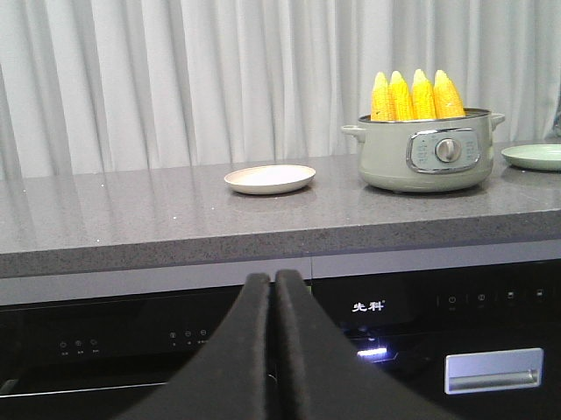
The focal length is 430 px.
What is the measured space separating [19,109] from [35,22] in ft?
0.807

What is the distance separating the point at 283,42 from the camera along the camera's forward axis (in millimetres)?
1178

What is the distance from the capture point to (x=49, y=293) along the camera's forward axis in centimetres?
67.4

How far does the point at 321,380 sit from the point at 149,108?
4.151 feet

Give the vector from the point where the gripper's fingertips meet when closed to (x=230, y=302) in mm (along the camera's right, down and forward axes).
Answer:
(-59, 149, 570)

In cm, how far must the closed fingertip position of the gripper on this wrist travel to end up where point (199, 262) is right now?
56.4

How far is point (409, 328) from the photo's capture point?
27.84 inches

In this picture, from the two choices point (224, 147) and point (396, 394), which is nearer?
point (396, 394)

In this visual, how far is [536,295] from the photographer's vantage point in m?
0.697

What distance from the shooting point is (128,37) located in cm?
120.5

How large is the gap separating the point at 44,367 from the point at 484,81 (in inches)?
49.31

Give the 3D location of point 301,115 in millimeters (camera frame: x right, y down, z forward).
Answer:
(98, -214, 1245)

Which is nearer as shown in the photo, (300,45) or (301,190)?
(301,190)

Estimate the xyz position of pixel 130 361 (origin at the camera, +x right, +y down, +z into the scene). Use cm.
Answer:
(-22.3, 27.9, 71.0)

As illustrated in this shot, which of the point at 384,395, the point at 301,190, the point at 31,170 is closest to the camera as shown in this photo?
the point at 384,395

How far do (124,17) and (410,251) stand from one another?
0.980 m

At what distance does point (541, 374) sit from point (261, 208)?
0.551 meters

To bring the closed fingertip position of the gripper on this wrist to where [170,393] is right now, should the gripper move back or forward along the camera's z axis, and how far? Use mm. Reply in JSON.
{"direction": "back", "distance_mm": 56}

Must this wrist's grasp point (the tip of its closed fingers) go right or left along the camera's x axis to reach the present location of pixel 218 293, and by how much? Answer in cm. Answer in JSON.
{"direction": "left", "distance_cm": 7.8}

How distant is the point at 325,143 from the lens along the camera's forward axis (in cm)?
126.4

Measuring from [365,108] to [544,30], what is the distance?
1.716 feet

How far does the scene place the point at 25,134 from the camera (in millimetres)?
1263

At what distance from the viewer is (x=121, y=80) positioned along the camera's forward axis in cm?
121.6

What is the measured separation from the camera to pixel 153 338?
701 millimetres

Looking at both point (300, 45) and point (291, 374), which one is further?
point (300, 45)

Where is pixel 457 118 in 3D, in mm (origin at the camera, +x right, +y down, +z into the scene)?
(316, -120, 726)

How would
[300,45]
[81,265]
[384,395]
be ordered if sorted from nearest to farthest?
[384,395]
[81,265]
[300,45]
